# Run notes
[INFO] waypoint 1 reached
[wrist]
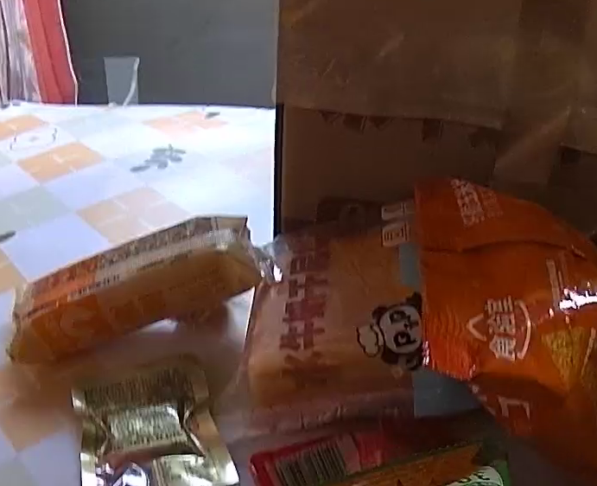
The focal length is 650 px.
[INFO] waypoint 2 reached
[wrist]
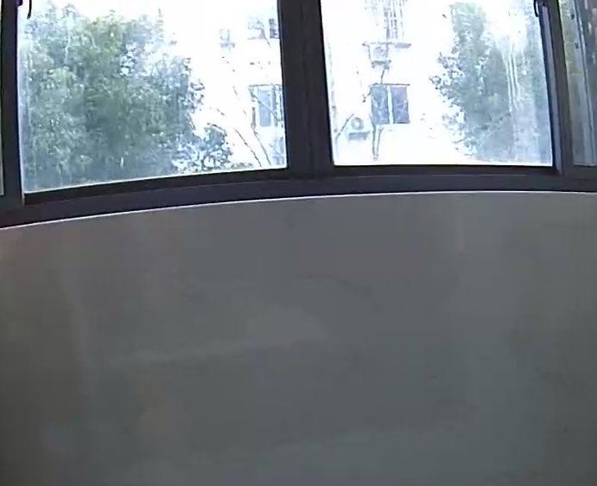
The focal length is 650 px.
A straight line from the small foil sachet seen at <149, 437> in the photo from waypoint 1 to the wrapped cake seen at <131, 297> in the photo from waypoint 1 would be 6.2 cm long.
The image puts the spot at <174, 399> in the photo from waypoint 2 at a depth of 142.1 cm.
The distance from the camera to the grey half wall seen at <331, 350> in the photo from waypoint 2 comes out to 149.5 cm.
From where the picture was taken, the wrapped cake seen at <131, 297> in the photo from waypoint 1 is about 27.6 cm away.
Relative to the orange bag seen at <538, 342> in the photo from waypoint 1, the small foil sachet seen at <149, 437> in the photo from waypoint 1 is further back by 6.5 cm.
